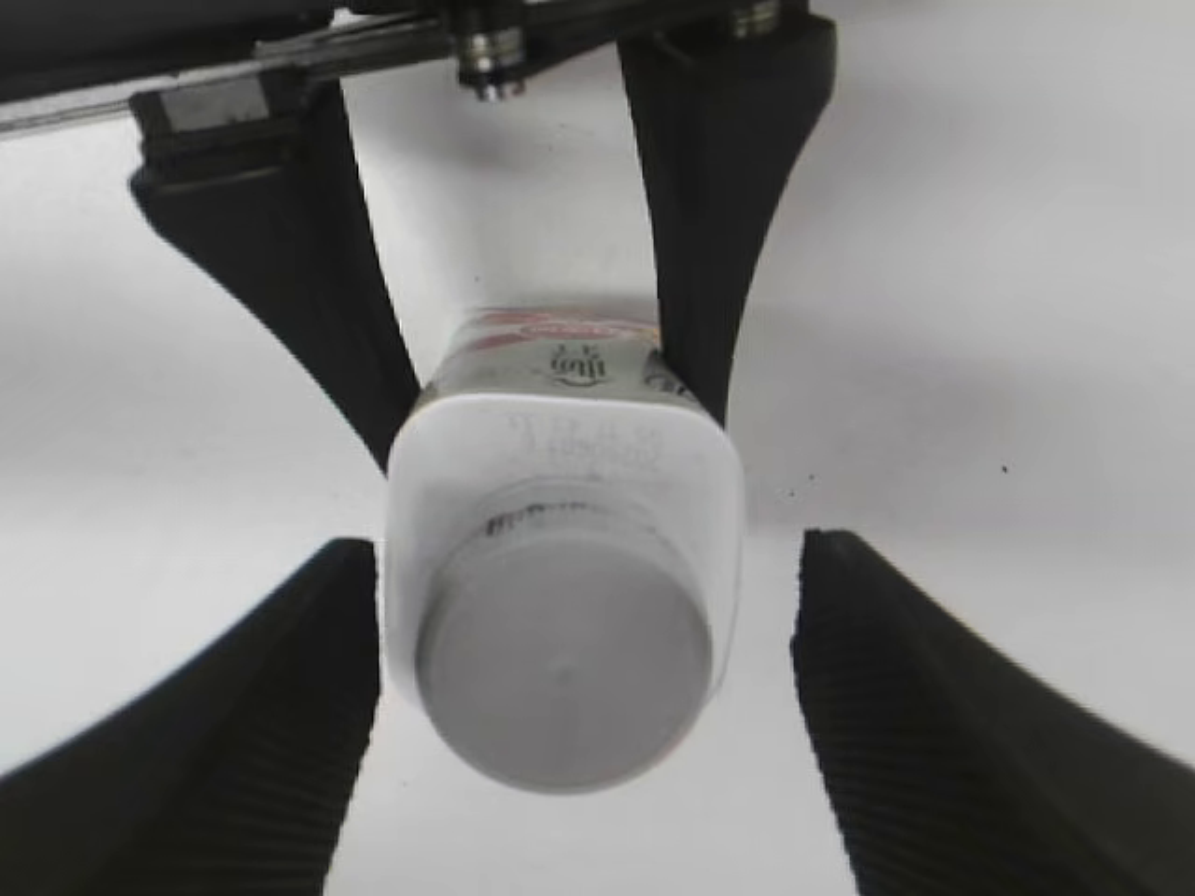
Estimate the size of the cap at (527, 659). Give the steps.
Physical size ≈ 3.6 cm
Edges: (419, 683), (704, 620)
Apparent size = √((704 − 419)² + (683 − 620)²) = 292 px
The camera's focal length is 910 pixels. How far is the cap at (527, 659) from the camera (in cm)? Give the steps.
Depth = focal length × physical size ÷ apparent size = 910 × 3.6 ÷ 292 = 11.2 cm
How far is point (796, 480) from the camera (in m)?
0.243
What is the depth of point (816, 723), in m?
0.114
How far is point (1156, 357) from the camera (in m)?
0.238
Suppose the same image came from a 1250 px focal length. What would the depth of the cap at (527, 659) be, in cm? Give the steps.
Depth = focal length × physical size ÷ apparent size = 1250 × 3.6 ÷ 292 = 15.4 cm
